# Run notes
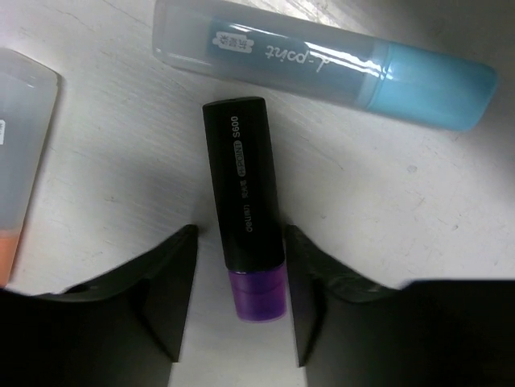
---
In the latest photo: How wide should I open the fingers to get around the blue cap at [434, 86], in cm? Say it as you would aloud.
Two centimetres.
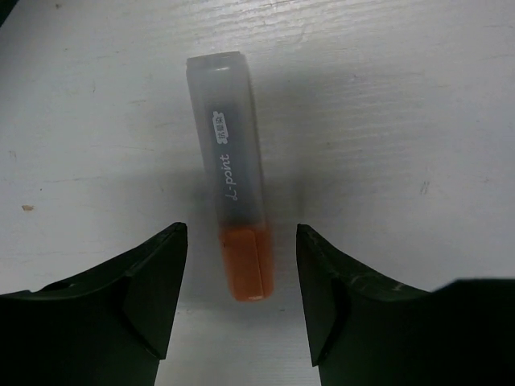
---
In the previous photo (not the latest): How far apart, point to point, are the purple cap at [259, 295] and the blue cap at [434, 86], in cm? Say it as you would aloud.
Eleven centimetres.
